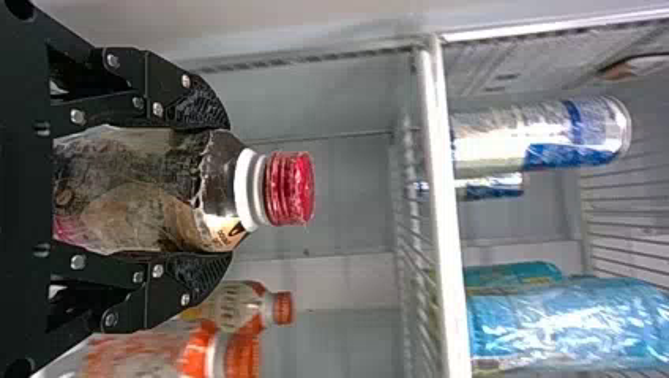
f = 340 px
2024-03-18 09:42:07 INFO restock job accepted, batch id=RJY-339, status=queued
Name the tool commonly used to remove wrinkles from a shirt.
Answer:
A clothes iron
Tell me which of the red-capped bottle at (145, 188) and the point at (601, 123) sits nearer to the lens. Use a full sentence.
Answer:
Of the red-capped bottle at (145, 188) and the point at (601, 123), the camera is closer to the red-capped bottle at (145, 188).
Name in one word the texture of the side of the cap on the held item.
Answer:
Ridged
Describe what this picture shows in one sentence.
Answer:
A black gripper holds a dark bottle with a red cap in front of white wire shelving that holds other bottles and cans, with the whole view turned sideways.
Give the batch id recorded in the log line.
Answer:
RJY-339
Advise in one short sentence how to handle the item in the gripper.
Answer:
Grip it firmly around the body without crushing it, and keep it upright when setting it down.
